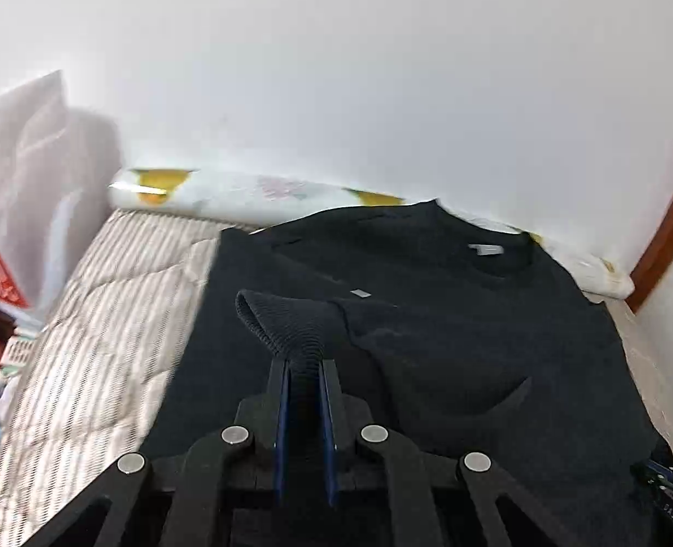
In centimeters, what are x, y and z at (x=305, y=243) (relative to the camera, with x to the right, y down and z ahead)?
(-2.9, -2.8, 31.5)

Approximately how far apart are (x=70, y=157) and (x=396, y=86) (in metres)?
0.37

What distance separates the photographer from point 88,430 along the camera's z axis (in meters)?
0.15

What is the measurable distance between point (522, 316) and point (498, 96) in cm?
25.7

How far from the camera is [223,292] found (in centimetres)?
23.9

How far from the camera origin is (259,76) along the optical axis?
0.30 meters

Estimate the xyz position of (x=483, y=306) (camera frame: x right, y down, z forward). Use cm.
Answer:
(15.0, 3.2, 31.7)

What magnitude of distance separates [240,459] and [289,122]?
346 millimetres

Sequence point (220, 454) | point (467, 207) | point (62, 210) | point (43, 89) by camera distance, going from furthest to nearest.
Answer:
1. point (467, 207)
2. point (62, 210)
3. point (43, 89)
4. point (220, 454)

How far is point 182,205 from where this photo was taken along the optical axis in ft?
1.03

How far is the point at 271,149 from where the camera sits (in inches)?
14.04

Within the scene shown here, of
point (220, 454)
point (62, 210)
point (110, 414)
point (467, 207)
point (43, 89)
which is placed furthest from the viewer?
point (467, 207)

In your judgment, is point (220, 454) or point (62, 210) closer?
point (220, 454)

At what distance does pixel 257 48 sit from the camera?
11.22 inches

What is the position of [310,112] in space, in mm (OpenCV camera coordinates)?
(-25, -176, 337)

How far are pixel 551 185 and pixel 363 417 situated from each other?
1.563 ft

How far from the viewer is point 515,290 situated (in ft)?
1.15

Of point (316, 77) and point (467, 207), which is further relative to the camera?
point (467, 207)

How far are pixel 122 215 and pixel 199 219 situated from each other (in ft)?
0.29

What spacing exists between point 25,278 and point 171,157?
0.754 ft

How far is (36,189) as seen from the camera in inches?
9.20

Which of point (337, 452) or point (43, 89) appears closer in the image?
point (337, 452)

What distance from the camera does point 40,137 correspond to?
214 mm
